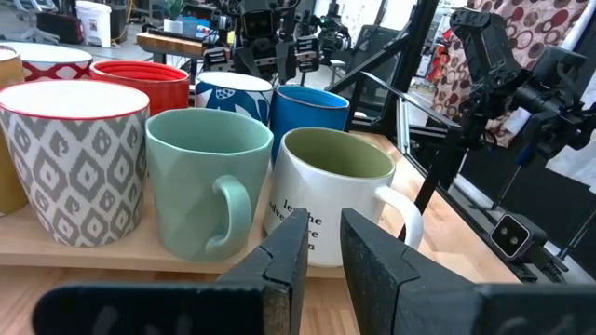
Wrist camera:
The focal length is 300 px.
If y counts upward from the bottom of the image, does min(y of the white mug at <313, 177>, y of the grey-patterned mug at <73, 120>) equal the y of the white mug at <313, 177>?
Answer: Yes
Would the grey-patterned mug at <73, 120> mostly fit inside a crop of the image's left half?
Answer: Yes
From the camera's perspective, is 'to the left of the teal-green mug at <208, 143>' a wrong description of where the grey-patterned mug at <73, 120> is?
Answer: No
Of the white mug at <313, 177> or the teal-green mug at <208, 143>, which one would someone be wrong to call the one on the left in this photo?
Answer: The white mug
